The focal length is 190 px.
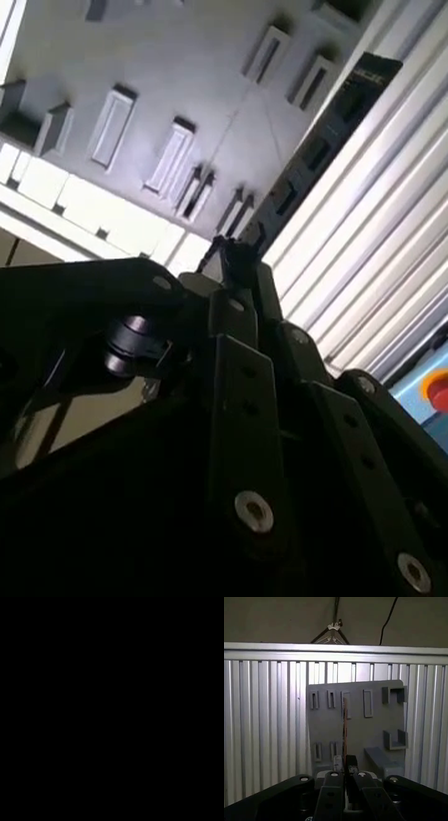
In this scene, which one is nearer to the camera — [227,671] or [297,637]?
[227,671]

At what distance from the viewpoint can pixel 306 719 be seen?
39.8cm

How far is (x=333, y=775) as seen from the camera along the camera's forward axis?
11.5 cm

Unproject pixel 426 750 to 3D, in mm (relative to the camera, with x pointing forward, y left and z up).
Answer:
(424, -203, -94)

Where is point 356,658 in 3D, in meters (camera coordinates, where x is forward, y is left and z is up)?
(0.398, -0.042, 0.108)

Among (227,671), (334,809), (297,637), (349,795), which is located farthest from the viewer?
(297,637)

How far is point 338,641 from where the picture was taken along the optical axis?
2.941 ft

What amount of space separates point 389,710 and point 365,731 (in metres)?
0.069

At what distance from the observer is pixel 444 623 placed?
1.188m

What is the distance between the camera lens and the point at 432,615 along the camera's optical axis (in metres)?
1.176

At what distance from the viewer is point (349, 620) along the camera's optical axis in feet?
3.760

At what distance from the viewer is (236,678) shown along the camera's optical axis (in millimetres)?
382

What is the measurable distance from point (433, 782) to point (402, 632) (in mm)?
997

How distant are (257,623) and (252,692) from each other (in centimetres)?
91.8

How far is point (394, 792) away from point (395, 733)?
310 millimetres

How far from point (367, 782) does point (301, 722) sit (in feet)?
1.012

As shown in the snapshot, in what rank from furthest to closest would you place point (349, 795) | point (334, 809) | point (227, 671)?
point (227, 671), point (349, 795), point (334, 809)

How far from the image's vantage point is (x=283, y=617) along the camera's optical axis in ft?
3.656

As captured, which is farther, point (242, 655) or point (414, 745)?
point (414, 745)

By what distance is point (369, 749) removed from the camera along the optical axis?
1.324 feet

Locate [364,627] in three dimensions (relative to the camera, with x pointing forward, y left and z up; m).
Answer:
(1.152, -0.174, 0.500)

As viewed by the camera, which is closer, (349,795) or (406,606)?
(349,795)

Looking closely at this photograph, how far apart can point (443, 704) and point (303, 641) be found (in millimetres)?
926
